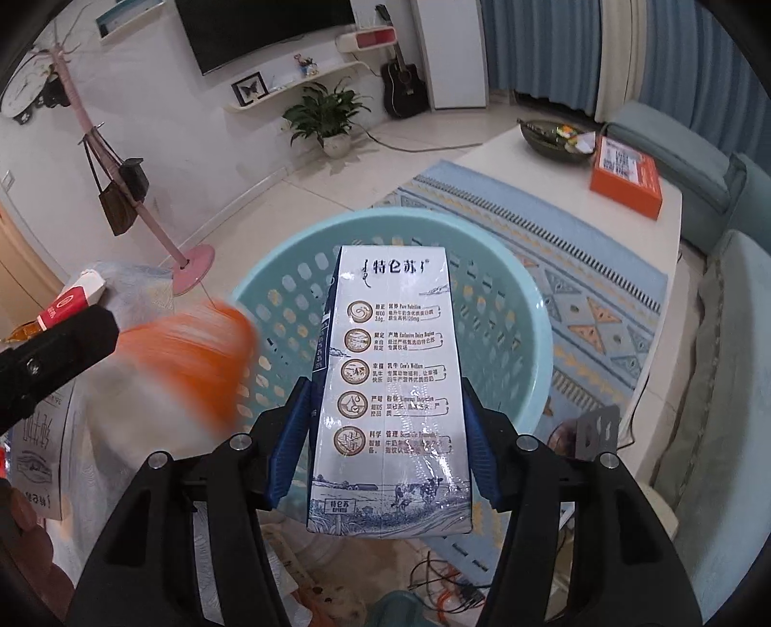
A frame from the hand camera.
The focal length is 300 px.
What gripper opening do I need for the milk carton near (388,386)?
5.3 cm.
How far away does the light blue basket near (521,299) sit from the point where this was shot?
19.8 cm.
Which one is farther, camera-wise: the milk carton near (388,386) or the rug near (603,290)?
The rug.
